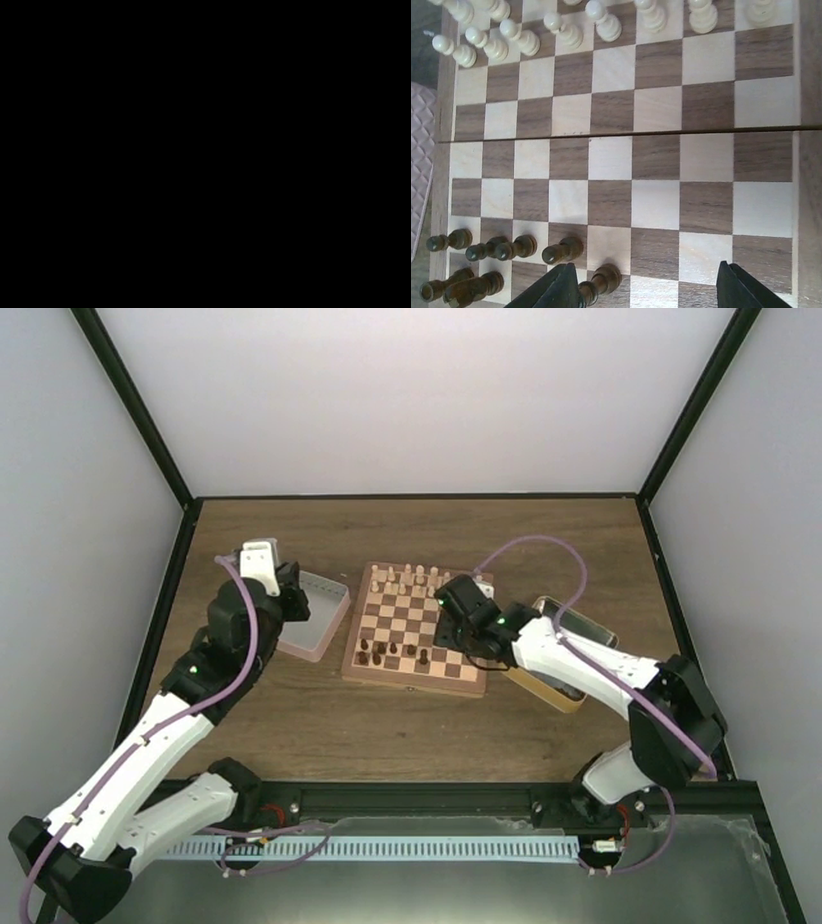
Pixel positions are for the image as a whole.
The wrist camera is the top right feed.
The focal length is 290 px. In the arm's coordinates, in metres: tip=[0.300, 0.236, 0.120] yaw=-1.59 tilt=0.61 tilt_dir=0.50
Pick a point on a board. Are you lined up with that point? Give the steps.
Board: at (703, 186)
Spot straight below the gripper: (690, 246)
Error right in the picture ≈ 0.007 m
Error up in the picture ≈ 0.035 m
Picture right, in the arm's axes = (cos(yaw), sin(yaw)) = (cos(-1.59), sin(-1.59)) = (-0.019, -1.000)
Picture up, in the arm's axes = (-sin(yaw), cos(yaw)) = (1.000, -0.019)
Move = error right * picture right + error up * picture up = 0.007 * (-0.019, -1.000) + 0.035 * (1.000, -0.019) = (0.035, -0.008) m
New position = tip + move = (0.300, 0.236) + (0.035, -0.008) = (0.335, 0.228) m
Length of the move = sqrt(0.035^2 + (-0.008)^2) = 0.036 m
Lined up (within 0.02 m)? 0.036 >= 0.02, so no
